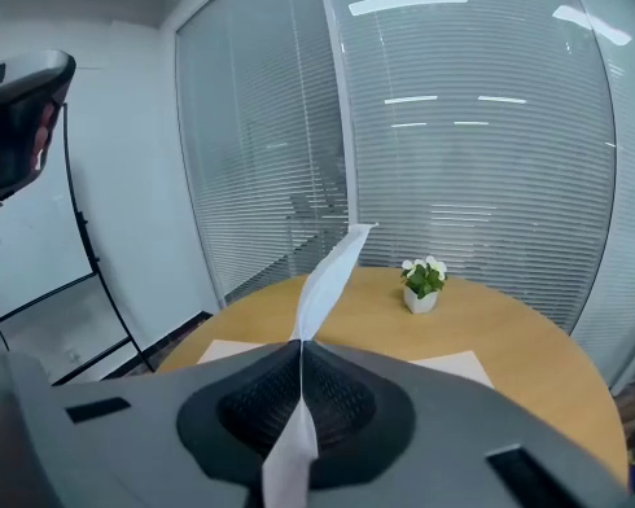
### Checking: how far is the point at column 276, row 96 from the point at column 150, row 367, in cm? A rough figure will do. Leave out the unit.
182

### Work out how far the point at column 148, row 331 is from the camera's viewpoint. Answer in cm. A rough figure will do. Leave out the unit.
114

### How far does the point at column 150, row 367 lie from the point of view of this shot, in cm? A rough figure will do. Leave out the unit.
98

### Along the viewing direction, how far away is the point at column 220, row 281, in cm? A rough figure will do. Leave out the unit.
135

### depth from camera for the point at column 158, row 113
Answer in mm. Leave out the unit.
952

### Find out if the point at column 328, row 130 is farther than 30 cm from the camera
yes

